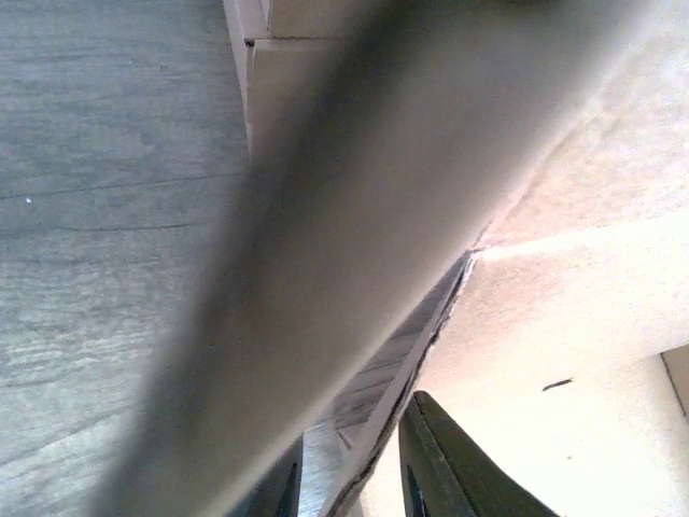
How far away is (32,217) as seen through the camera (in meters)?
0.258

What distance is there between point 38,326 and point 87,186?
3.58 inches

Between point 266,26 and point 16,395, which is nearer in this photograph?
point 266,26

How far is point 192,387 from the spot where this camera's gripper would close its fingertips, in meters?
0.194

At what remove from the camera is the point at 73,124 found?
0.906 feet

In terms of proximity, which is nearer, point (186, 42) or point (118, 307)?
point (118, 307)

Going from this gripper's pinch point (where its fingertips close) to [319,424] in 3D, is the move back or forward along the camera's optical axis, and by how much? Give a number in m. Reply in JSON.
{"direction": "forward", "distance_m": 0.176}

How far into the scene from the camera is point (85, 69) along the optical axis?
28.6 centimetres

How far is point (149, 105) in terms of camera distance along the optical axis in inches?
11.48

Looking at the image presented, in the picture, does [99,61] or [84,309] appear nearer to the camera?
[84,309]

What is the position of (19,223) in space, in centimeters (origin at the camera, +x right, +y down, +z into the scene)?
(-20.1, -2.4, 25.5)

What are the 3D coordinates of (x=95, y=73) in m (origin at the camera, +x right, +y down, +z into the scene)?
(-0.175, -0.130, 0.287)

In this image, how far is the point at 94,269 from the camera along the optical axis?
25.9cm

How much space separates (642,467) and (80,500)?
37.3 cm

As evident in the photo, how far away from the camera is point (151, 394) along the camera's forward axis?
0.825 ft

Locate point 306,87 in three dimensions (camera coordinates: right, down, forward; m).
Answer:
(-0.021, -0.088, 0.212)

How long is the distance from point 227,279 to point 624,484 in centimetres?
31.7

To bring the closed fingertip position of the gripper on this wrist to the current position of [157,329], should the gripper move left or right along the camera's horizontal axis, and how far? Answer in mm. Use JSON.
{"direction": "left", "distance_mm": 119}

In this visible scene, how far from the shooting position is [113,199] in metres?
0.271

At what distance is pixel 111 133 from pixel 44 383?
0.534 feet

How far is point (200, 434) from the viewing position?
0.247 meters

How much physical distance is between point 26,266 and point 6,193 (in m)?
0.049

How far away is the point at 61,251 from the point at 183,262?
0.072 meters

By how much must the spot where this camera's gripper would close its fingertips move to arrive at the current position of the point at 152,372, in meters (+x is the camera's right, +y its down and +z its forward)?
(-0.120, 0.032, 0.159)

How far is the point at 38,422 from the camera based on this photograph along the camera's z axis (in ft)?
0.769

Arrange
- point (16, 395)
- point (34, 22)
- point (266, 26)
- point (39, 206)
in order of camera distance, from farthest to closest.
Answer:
point (34, 22)
point (39, 206)
point (16, 395)
point (266, 26)

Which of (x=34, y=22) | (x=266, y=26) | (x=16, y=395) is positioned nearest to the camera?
(x=266, y=26)
